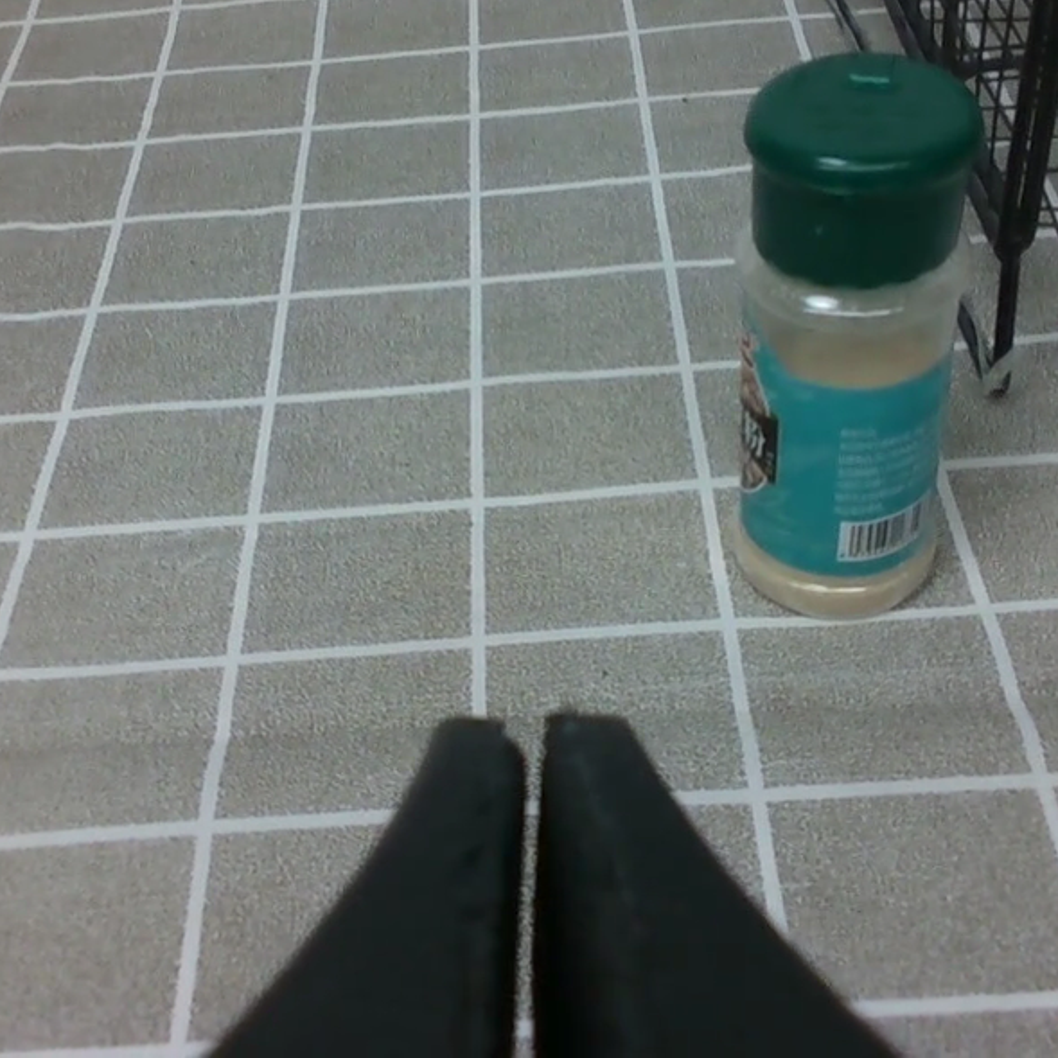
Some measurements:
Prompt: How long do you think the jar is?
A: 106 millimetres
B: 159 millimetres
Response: A

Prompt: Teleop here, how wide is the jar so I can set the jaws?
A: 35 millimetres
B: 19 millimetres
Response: A

